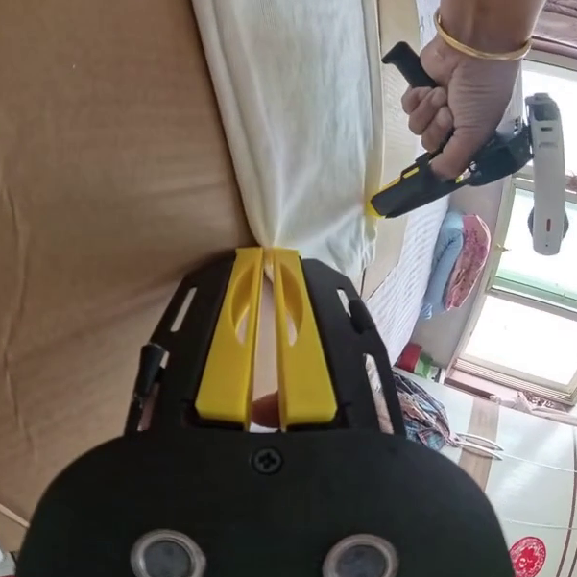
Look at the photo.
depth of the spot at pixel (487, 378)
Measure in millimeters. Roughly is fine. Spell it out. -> two thousand four hundred thirty-six millimetres
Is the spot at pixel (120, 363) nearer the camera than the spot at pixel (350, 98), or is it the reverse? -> the spot at pixel (120, 363)
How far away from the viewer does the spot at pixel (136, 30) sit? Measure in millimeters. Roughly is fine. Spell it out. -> eighty-two millimetres
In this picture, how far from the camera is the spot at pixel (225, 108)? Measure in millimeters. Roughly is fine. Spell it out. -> one hundred forty-one millimetres
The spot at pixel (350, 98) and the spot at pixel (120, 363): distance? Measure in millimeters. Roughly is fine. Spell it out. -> three hundred forty millimetres
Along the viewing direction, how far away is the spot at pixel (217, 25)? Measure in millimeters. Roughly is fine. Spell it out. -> one hundred eight millimetres
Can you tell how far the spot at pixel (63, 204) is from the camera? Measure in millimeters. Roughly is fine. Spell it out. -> ninety-five millimetres
